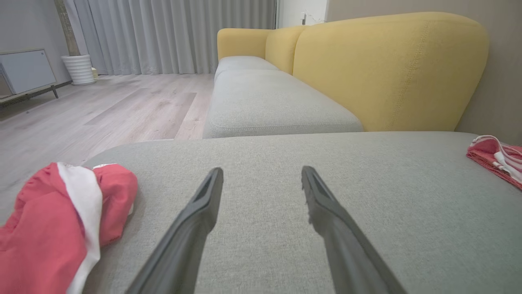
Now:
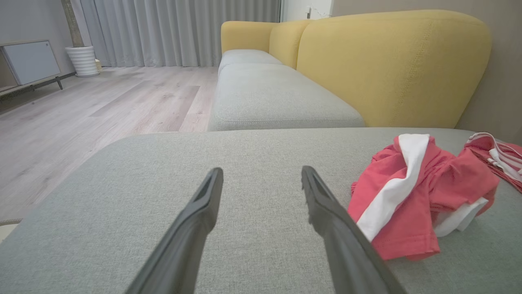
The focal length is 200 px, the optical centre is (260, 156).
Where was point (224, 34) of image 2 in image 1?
[221, 41]
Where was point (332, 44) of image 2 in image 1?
[327, 49]
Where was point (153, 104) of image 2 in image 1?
[149, 111]
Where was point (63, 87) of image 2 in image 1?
[58, 96]
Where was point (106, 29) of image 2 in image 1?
[102, 37]
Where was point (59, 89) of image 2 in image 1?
[55, 98]
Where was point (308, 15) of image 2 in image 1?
[303, 21]
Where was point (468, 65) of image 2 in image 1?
[466, 66]
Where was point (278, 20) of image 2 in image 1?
[274, 26]
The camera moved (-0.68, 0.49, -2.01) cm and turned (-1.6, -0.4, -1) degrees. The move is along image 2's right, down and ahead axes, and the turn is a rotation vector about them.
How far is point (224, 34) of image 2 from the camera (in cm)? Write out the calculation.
In image 1: (221, 41)
Lens distortion: small
Without the rotation = (221, 41) rotated by (1.6, 0.4, 1) degrees = (224, 33)
Disparity in y = 33 − 34 = -1 px, too small to triangulate
Depth by eye ≈ 258.6 cm
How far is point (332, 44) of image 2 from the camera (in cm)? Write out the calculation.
In image 1: (327, 49)
Lens distortion: small
Without the rotation = (327, 49) rotated by (1.6, 0.4, 1) degrees = (332, 43)
Disparity in y = 43 − 44 = -1 px, too small to triangulate
Depth by eye ≈ 102.6 cm
